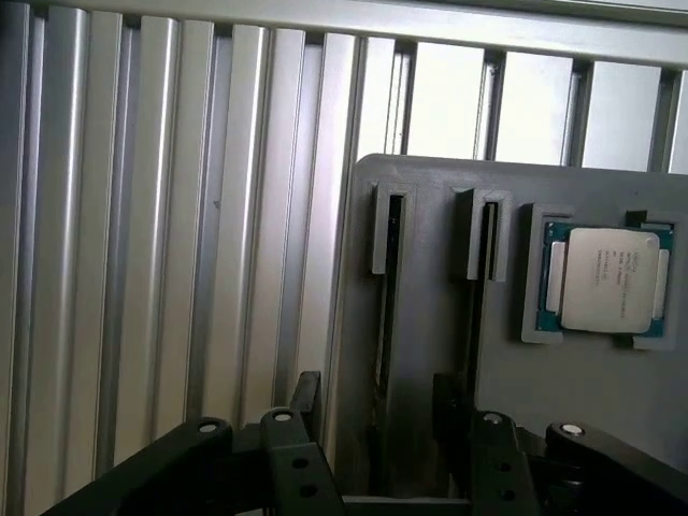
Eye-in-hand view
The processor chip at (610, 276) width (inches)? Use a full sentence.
The real-world width of the processor chip at (610, 276) is close to 1.5 inches.

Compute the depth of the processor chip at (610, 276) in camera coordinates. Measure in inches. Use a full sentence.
The distance from the camera to the processor chip at (610, 276) is 6.7 inches.

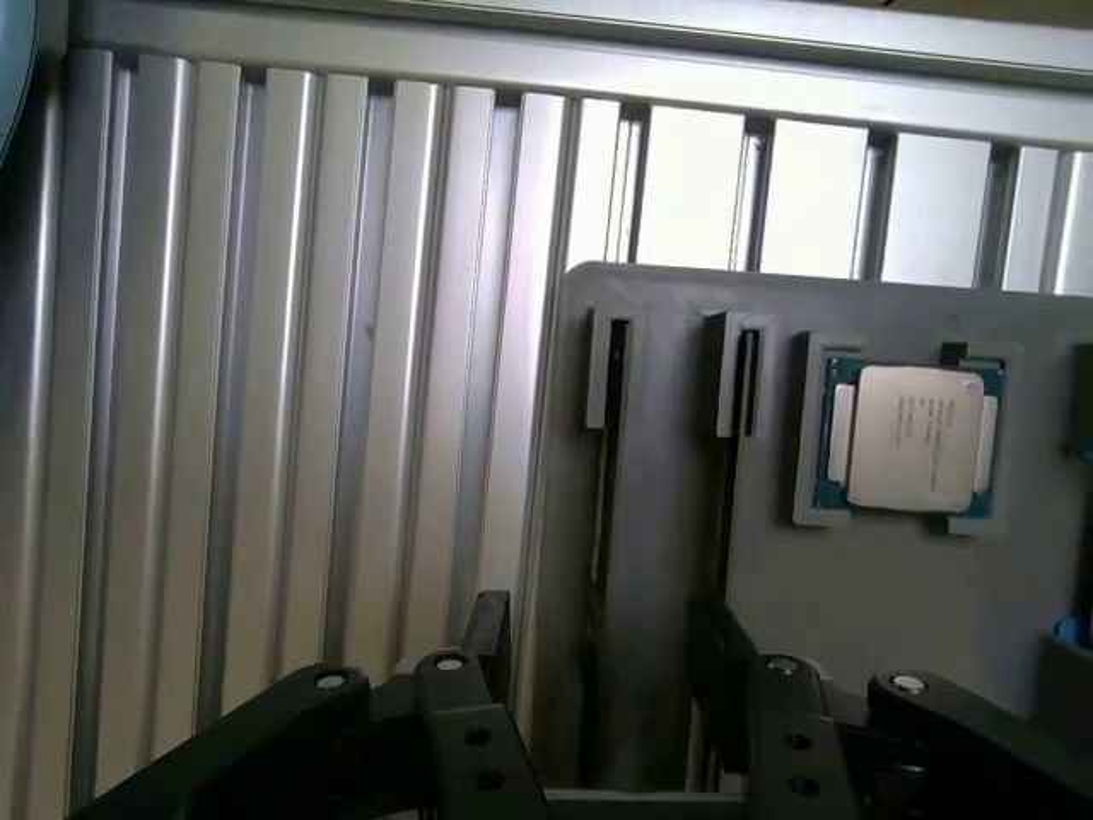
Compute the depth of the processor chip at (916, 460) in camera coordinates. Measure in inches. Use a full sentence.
The distance from the camera to the processor chip at (916, 460) is 7.7 inches.

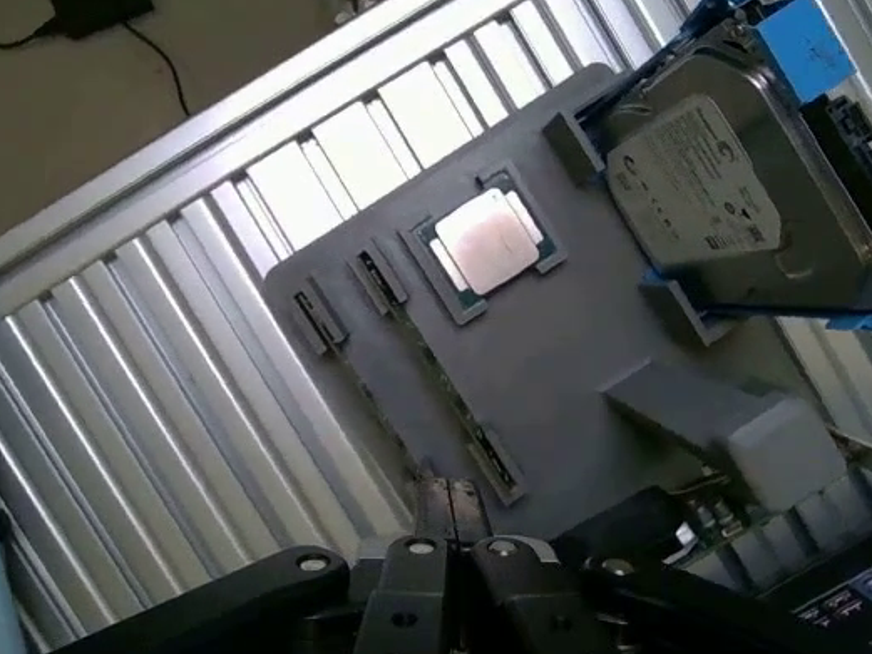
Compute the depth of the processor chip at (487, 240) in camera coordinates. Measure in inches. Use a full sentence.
The distance from the camera to the processor chip at (487, 240) is 12.6 inches.

